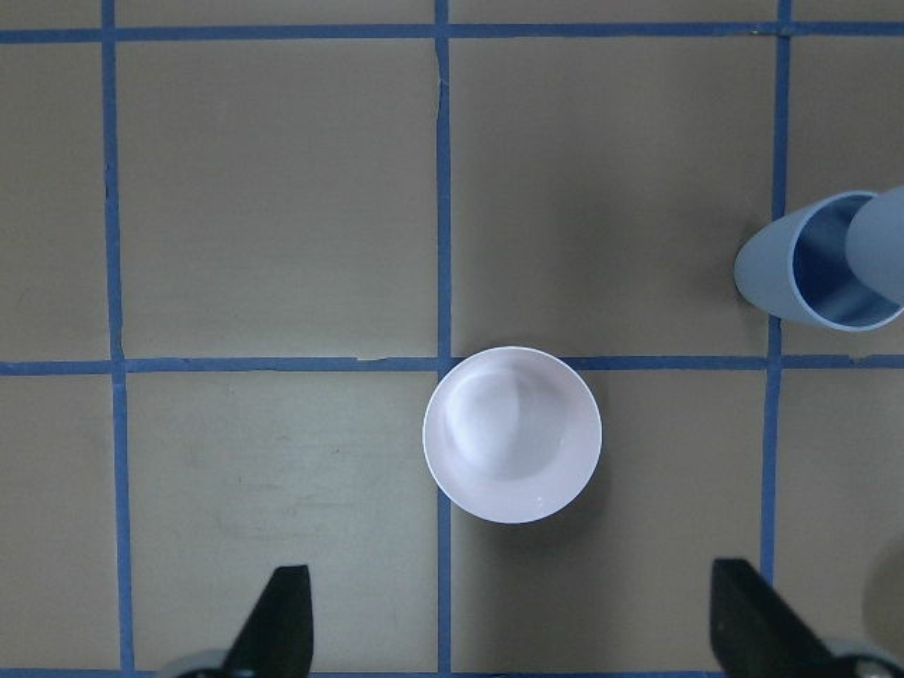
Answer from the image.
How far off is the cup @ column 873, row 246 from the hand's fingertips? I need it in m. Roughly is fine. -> 0.29 metres.
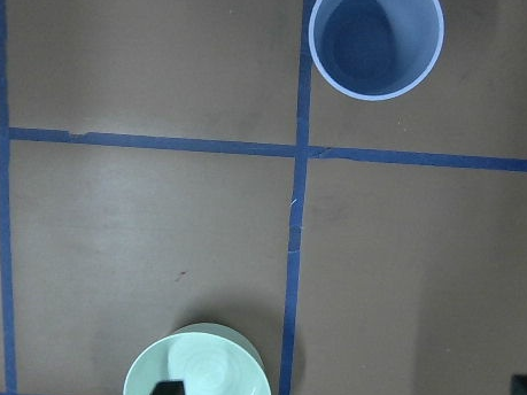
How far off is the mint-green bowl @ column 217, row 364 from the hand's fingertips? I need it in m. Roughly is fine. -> 0.33 metres.
